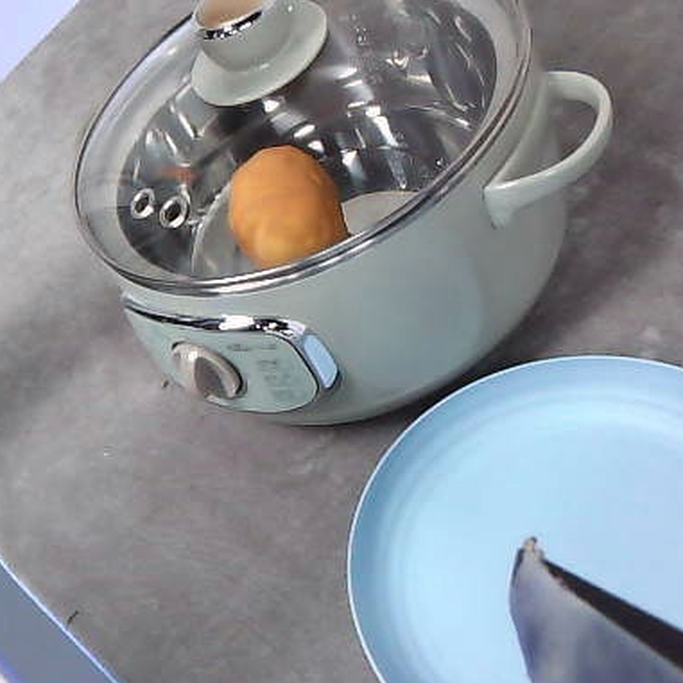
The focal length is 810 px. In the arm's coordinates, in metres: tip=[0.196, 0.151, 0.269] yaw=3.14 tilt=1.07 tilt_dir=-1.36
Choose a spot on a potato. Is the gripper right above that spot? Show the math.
Potato: pixel (287, 203)
Going straight down, the gripper lands: below the image
Offset right in the image ≈ -0.024 m
Offset up in the image ≈ 0.281 m
Image right, in the arm's axes = (cos(yaw), sin(yaw)) = (cos(3.14), sin(3.14)) = (-1.000, 0.002)
Image up, in the arm's axes = (-sin(yaw), cos(yaw)) = (-0.002, -1.000)
Move = offset right · image right + offset up · image up = -0.024 · (-1.000, 0.002) + 0.281 · (-0.002, -1.000) = (0.023, -0.281) m
Goal = tip + move = (0.196, 0.151) + (0.023, -0.281) = (0.219, -0.130) m
Distance to move = √(0.023² + (-0.281)²) = 0.282 m
Lined up (within 0.02 m)? 0.282 ≥ 0.02, so no
